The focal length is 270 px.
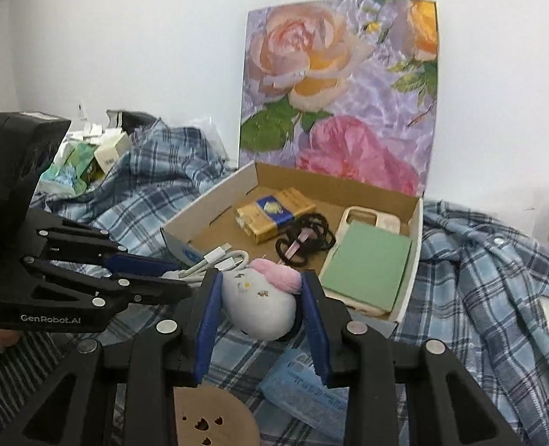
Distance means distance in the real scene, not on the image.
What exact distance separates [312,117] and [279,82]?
0.077 m

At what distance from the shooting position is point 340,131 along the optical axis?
1.099 feet

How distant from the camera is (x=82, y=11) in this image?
1.760 ft

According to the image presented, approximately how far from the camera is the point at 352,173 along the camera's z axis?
0.344m

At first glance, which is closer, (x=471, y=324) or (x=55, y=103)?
(x=471, y=324)

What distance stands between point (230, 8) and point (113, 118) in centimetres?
41.6

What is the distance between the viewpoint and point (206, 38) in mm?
416

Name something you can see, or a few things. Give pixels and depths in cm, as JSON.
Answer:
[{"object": "pink bow", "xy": [278, 275], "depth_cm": 11.2}, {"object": "round wooden disc", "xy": [214, 432], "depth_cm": 12.4}, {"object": "blue packet", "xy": [302, 383], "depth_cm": 14.5}]

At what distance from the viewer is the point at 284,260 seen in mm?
264

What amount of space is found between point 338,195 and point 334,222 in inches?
1.62

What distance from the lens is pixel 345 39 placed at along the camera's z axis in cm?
28.8

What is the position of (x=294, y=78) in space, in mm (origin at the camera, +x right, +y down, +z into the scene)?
(31, -204, 345)

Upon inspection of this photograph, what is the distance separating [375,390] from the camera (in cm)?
5.2

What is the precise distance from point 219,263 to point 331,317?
0.110m

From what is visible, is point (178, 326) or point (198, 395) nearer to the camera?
point (178, 326)

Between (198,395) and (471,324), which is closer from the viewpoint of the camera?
(198,395)

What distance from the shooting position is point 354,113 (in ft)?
1.041

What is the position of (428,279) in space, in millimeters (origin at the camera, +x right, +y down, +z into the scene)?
(157, 60, 240)
